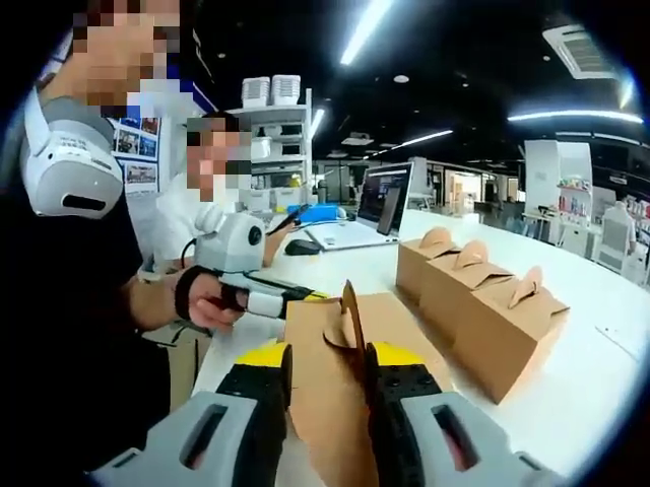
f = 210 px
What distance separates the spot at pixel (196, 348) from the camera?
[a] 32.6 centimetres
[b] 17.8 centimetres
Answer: a
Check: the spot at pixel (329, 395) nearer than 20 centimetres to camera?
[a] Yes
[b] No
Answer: a
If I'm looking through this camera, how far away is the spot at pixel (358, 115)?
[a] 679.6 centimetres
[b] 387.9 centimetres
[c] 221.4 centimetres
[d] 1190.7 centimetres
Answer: b
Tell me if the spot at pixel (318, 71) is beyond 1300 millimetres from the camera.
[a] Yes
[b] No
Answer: a
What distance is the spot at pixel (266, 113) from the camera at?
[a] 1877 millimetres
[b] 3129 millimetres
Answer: a
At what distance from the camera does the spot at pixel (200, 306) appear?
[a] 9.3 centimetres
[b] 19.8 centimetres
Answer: b
